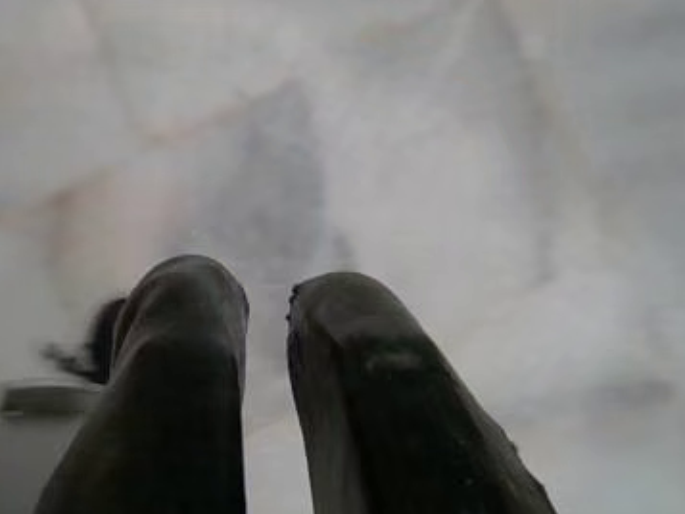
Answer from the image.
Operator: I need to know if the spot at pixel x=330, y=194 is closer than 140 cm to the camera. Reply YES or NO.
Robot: YES
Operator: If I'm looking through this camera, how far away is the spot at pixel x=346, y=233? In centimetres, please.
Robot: about 65.4 cm
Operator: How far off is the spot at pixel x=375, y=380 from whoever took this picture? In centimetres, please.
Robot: about 6.9 cm
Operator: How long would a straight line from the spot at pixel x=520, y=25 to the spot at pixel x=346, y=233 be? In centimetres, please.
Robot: about 24.3 cm
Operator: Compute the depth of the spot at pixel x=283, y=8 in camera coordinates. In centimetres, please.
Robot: about 64.1 cm
